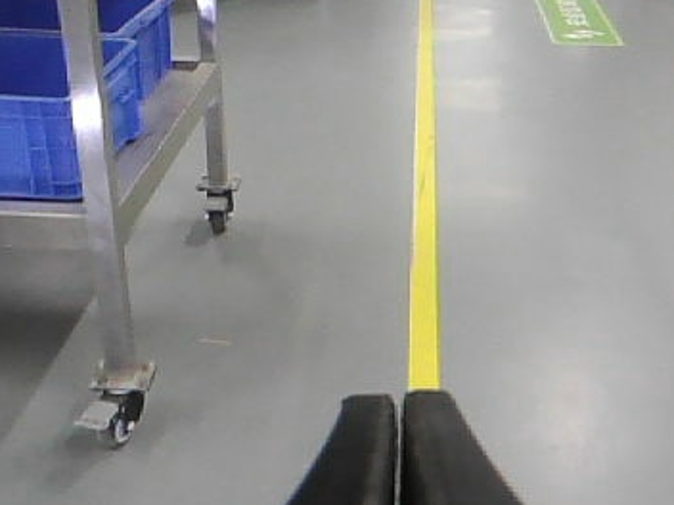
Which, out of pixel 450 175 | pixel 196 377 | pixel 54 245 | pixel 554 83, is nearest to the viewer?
pixel 54 245

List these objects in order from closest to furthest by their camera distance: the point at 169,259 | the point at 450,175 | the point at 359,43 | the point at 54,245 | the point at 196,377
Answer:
the point at 54,245 → the point at 196,377 → the point at 169,259 → the point at 450,175 → the point at 359,43

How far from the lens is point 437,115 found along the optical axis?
290.0 cm

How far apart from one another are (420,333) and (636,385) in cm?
41.5

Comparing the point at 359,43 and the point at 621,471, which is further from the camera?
the point at 359,43

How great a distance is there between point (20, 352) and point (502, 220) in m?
1.116

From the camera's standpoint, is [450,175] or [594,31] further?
[594,31]

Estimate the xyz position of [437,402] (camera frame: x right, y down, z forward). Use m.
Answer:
(0.012, 0.018, 0.115)

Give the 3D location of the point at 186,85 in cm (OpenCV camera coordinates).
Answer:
(-30.7, -34.5, 195.8)

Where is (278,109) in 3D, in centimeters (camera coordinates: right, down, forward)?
(-18.1, -44.6, 295.3)

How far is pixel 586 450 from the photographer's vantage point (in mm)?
1536

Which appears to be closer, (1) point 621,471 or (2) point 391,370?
(1) point 621,471

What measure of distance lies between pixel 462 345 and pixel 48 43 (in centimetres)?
93.4

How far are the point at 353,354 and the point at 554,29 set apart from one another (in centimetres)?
241.9

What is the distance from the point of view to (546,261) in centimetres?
209.2

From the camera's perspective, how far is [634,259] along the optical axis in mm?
2097

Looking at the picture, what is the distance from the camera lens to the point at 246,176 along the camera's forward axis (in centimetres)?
250.8

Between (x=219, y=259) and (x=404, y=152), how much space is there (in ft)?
2.478

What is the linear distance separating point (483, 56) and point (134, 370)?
2270 mm

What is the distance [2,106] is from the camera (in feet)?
4.688

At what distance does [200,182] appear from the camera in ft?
7.353

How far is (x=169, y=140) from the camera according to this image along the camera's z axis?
175.1 centimetres

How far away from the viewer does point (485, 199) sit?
2.370m
